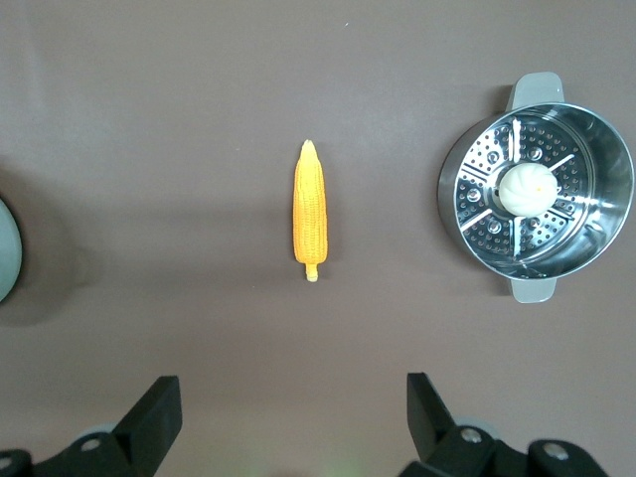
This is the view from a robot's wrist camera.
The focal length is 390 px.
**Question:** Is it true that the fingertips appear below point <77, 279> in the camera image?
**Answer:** Yes.

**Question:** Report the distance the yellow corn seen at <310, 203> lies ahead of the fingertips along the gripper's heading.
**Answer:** It's 39.4 centimeters.

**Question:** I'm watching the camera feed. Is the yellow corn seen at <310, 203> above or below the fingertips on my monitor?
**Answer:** The yellow corn seen at <310, 203> appears above the fingertips in the picture.

